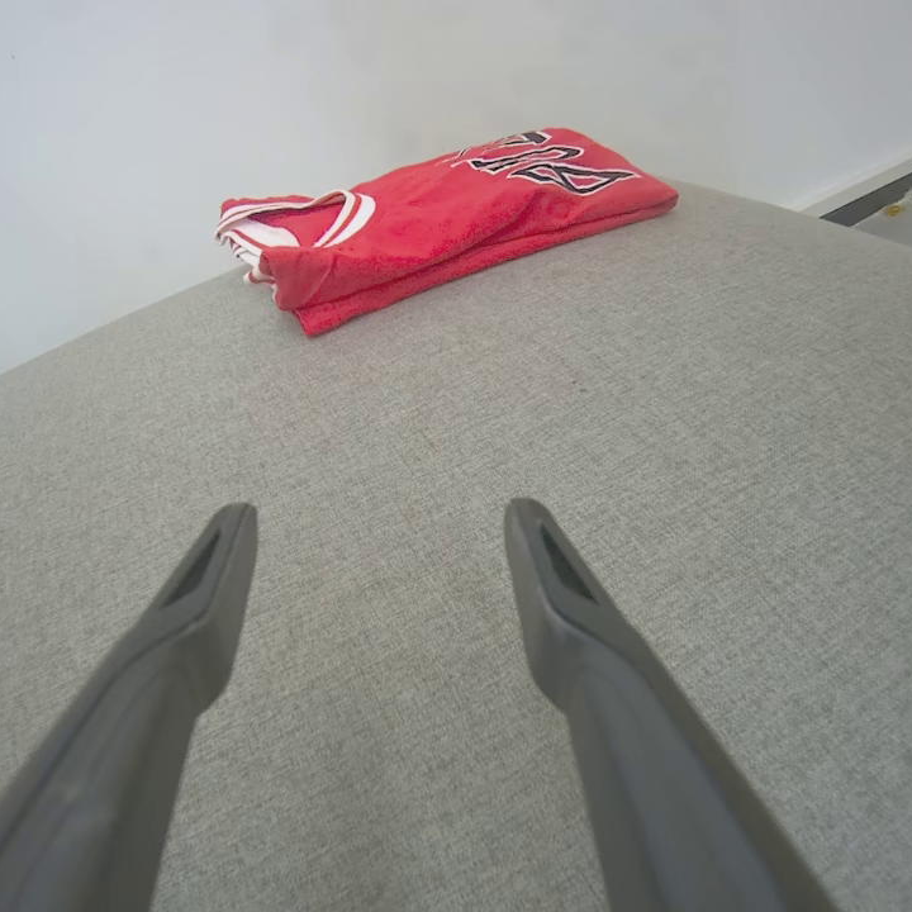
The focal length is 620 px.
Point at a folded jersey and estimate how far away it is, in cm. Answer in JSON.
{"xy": [440, 209], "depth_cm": 30.0}
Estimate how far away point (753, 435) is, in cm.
18.8
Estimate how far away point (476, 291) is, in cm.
28.8
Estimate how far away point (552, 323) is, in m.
0.254
